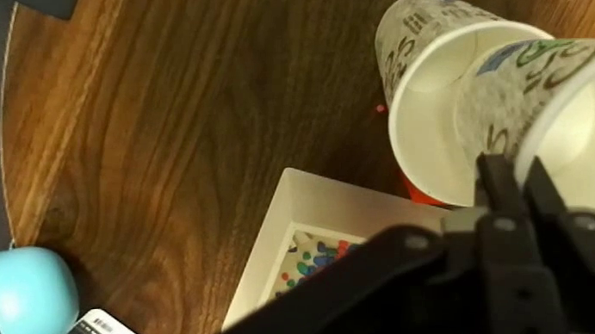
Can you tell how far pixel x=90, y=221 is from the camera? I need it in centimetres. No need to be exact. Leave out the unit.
40

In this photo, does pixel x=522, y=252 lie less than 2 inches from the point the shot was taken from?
no

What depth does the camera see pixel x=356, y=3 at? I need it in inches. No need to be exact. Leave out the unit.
14

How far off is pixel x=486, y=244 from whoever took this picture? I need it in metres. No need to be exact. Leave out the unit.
0.12

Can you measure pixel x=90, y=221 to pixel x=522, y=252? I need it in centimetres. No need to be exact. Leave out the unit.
33

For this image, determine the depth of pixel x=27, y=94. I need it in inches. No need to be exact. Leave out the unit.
14

